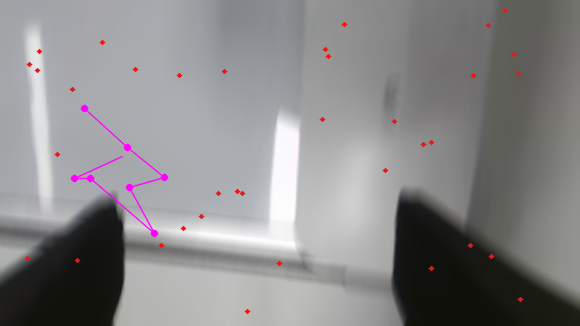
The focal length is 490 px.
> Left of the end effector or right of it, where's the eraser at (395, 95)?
right
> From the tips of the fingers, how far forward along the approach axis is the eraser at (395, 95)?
2.5 in
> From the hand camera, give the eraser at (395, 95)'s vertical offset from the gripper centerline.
0.4 in up
